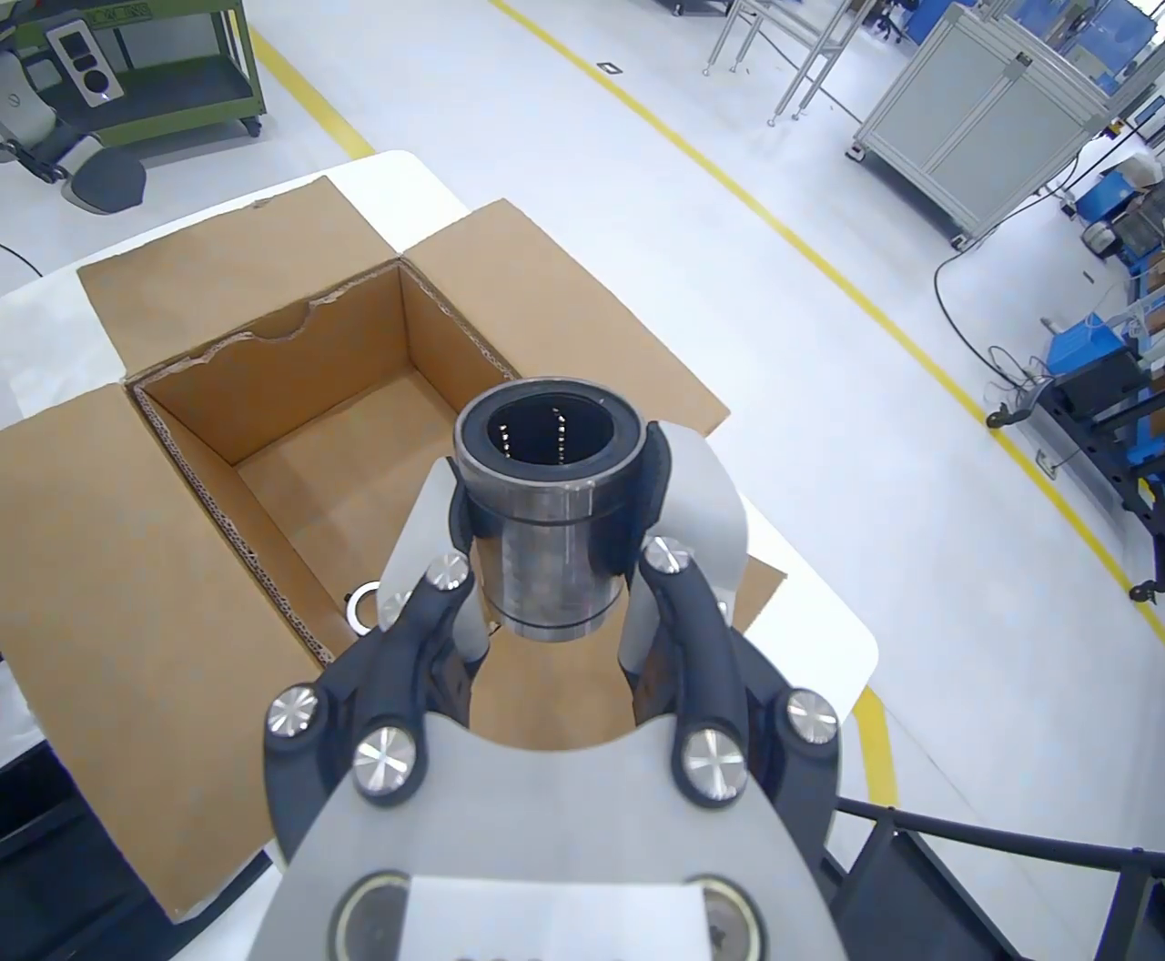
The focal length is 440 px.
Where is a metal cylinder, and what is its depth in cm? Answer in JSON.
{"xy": [548, 451], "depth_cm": 13.4}
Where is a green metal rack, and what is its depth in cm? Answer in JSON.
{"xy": [216, 88], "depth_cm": 132.0}
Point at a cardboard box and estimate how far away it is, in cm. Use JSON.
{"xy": [196, 515], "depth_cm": 27.0}
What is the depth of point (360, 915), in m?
0.045
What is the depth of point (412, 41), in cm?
204.9
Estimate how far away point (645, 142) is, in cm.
208.1
